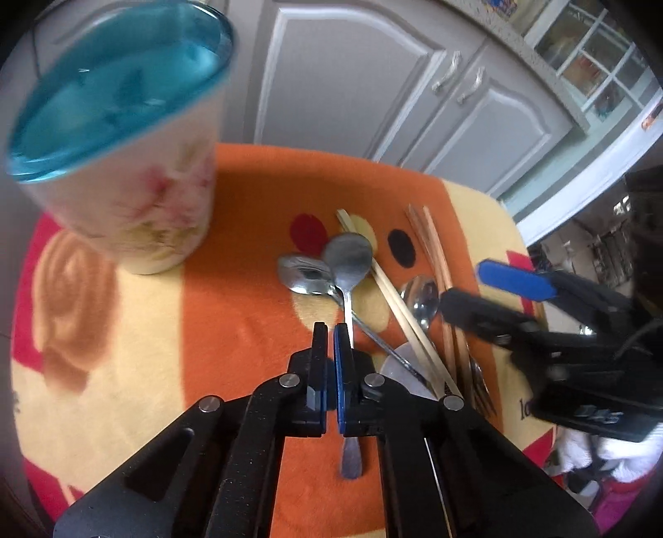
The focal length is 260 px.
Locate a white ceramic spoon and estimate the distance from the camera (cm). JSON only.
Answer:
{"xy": [398, 364], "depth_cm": 16.0}

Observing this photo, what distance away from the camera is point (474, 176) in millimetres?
643

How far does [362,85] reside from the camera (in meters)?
0.387

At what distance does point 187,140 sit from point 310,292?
0.117 metres

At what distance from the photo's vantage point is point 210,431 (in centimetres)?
5.4

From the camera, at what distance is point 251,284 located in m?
0.162

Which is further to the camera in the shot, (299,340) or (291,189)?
(291,189)

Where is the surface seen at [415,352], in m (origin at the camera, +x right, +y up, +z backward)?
(0.060, -0.057, -0.163)

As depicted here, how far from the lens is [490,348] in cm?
19.9

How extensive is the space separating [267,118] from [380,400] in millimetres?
528

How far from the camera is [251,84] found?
362 millimetres

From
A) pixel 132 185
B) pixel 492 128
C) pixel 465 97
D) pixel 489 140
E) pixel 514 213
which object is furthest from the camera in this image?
pixel 514 213

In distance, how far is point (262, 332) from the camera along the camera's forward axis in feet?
0.498

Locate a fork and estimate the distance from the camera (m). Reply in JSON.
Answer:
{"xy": [483, 393], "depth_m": 0.161}

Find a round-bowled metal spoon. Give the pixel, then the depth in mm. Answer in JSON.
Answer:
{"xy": [348, 257], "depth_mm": 174}

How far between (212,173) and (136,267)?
0.246ft

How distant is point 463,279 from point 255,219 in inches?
7.64

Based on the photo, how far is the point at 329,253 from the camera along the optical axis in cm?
18.0

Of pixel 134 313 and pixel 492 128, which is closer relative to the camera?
pixel 134 313

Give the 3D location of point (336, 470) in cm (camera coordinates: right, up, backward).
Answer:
(0.5, -12.7, -12.6)
